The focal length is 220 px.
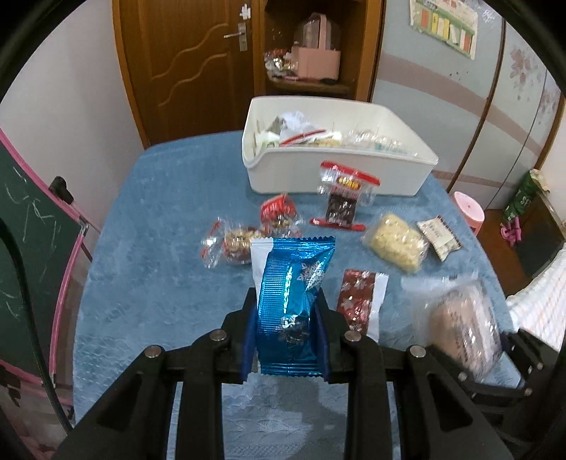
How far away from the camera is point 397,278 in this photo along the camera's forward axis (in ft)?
0.796

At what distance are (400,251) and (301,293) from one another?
19.3cm

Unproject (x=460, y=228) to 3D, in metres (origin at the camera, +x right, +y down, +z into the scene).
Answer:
(0.323, -0.021, 0.295)

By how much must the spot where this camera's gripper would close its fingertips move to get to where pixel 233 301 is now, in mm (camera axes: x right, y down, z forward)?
(-52, 32, 97)

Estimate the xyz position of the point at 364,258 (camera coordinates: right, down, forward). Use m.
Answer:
(0.105, 0.023, 0.261)

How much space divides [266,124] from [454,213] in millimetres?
442

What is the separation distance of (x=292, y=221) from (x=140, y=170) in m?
0.362

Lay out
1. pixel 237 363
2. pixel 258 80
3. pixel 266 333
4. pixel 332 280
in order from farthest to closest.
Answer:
pixel 258 80
pixel 332 280
pixel 266 333
pixel 237 363

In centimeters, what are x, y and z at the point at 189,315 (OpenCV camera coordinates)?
(-10.2, 8.3, 21.6)

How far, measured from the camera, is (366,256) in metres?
0.263

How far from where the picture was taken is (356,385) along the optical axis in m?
0.052

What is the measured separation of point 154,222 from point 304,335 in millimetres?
298

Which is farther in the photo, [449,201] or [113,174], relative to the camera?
[113,174]

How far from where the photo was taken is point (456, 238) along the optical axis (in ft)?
0.877

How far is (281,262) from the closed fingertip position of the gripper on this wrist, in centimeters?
3.1

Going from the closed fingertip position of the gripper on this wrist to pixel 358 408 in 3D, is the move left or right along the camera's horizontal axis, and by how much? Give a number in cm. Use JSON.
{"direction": "right", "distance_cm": 2.1}

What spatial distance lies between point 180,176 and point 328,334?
0.382 m

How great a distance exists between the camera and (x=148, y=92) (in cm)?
96.9

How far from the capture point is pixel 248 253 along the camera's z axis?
240mm

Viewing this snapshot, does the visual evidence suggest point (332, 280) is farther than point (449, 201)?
No

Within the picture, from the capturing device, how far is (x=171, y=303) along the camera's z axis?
8.76 inches

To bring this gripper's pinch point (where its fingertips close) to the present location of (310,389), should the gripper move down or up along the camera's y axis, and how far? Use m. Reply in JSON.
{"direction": "down", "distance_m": 0.109}

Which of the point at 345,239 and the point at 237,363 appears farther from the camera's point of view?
the point at 345,239

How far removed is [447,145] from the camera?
80.9 cm

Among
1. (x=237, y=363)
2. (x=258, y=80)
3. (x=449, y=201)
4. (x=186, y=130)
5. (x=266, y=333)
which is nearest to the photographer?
(x=237, y=363)

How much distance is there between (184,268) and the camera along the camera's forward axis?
251 millimetres

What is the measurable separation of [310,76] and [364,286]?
86.4 cm
